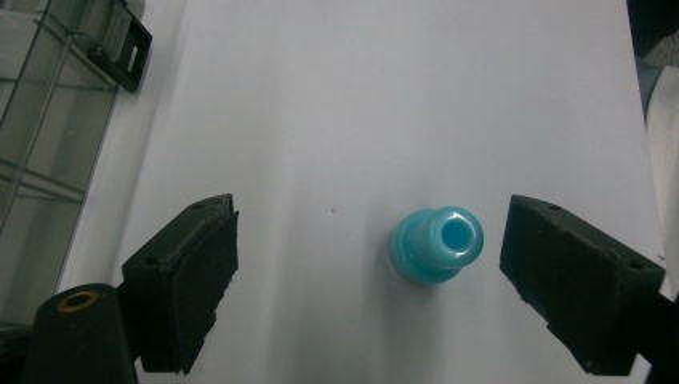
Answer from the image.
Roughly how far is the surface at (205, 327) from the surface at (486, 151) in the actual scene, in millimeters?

125

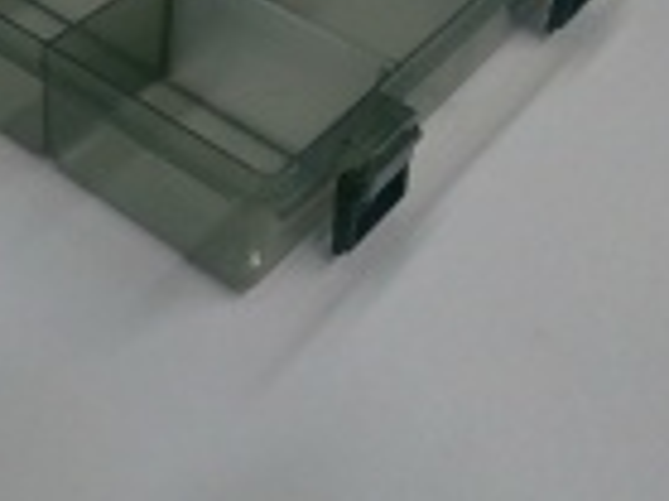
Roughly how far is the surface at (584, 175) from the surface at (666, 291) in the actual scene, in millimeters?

39

